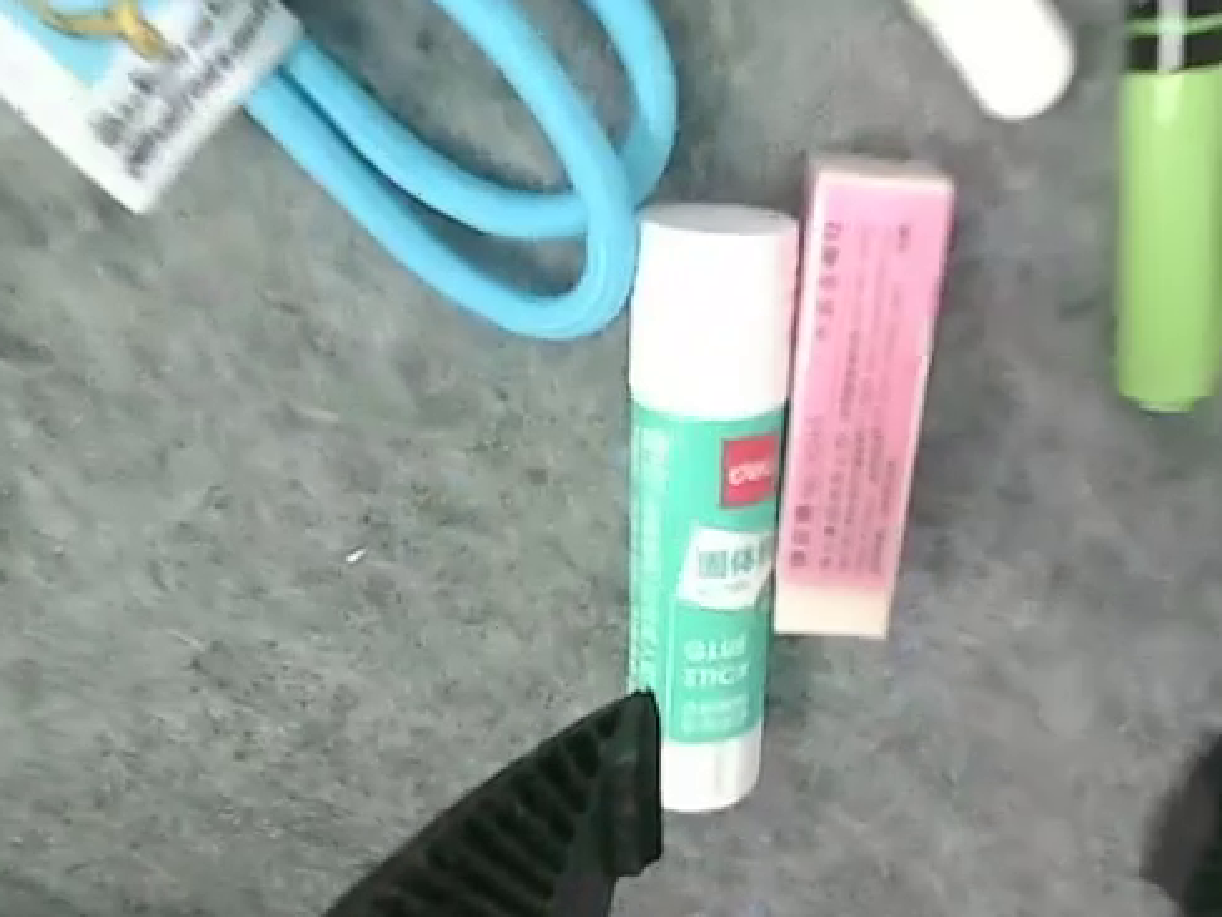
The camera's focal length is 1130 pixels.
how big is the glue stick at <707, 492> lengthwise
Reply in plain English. Measured end to end, the glue stick at <707, 492> is approximately 8 cm.
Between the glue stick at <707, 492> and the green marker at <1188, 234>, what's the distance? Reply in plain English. As the crow flies, the glue stick at <707, 492> to the green marker at <1188, 234> is 7 cm.
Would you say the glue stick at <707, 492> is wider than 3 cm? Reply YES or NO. NO
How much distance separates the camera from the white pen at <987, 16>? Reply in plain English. The depth of the white pen at <987, 16> is 13 cm.
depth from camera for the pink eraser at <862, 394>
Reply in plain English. The estimated depth of the pink eraser at <862, 394> from the camera is 14 cm.
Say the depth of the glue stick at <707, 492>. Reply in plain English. The glue stick at <707, 492> sits 14 cm from the camera.
